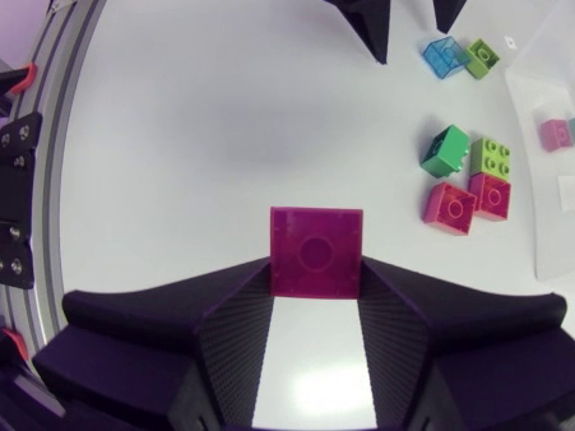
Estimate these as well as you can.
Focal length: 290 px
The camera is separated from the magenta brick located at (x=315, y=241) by 4 inches.
